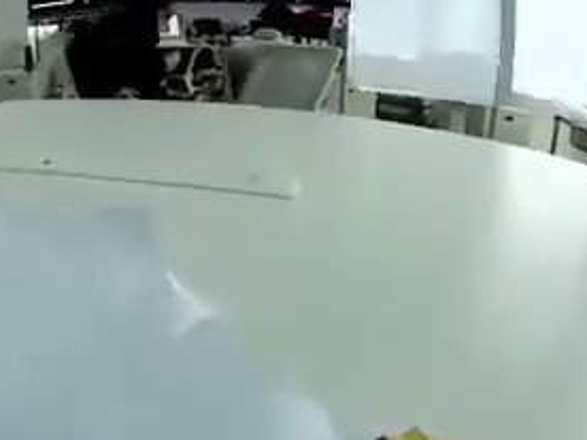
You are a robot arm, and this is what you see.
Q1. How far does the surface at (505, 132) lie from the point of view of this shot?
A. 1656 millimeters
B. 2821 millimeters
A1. B.

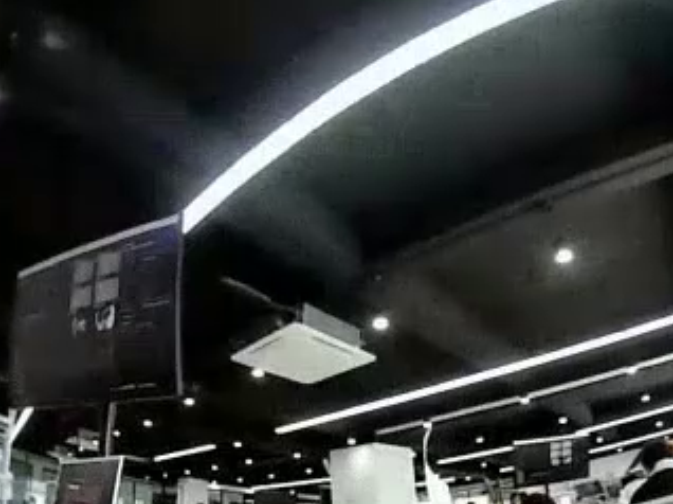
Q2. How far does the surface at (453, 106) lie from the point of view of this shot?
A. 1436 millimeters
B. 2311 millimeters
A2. B.

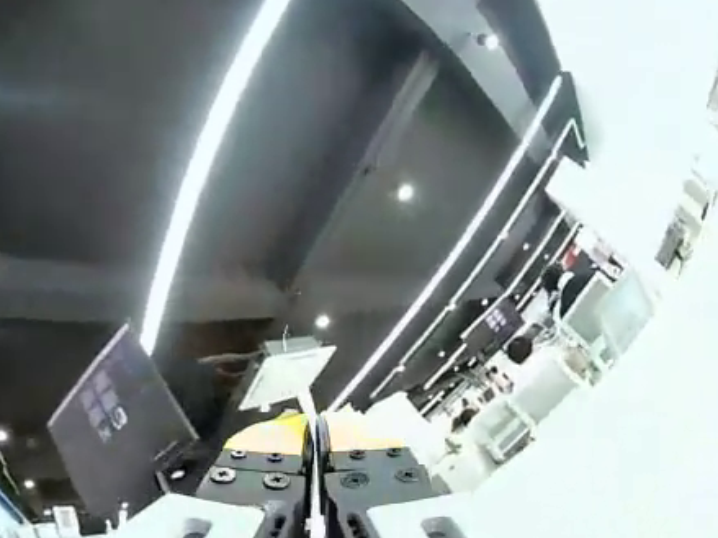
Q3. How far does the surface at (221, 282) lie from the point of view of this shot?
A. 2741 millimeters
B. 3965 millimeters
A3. A.

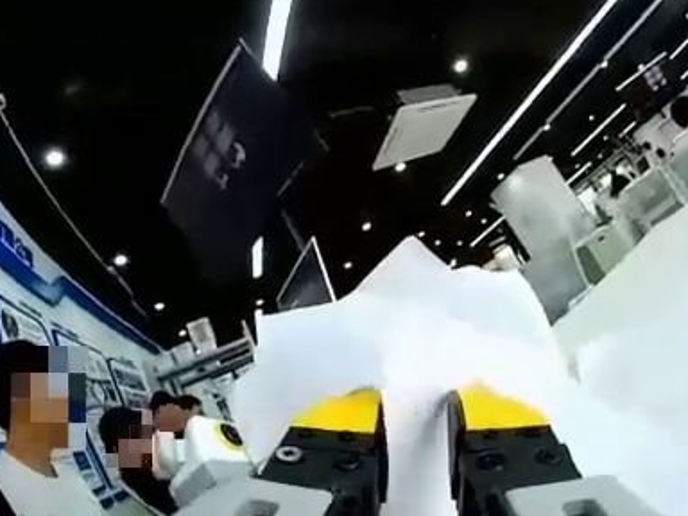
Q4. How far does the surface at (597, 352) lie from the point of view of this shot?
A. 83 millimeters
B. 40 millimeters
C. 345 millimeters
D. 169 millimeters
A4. C.

